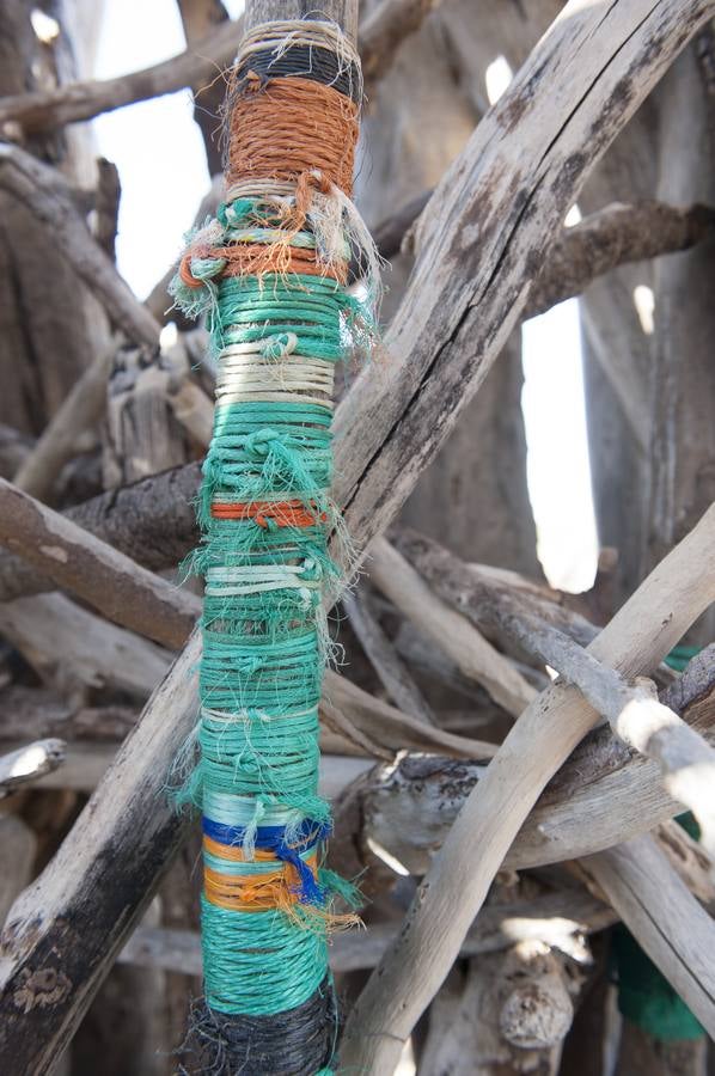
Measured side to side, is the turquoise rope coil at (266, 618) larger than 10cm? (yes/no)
No

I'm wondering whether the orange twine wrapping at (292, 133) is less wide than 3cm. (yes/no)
No

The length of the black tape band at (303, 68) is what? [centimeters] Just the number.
5.3

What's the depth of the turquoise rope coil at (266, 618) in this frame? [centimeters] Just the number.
60.0

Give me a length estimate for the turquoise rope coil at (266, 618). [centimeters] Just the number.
36.0

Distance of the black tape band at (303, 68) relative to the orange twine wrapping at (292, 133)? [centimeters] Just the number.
3.0

